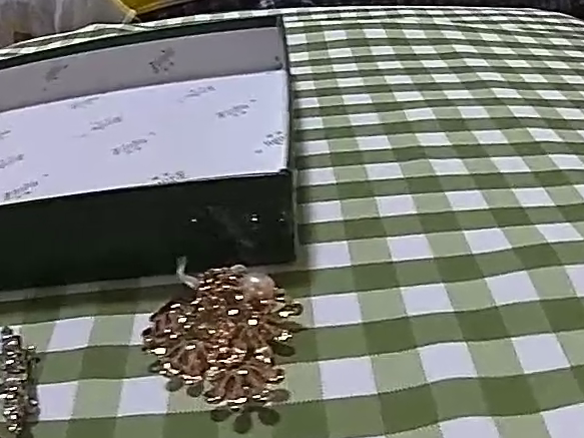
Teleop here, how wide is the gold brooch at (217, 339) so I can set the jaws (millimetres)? 44 mm
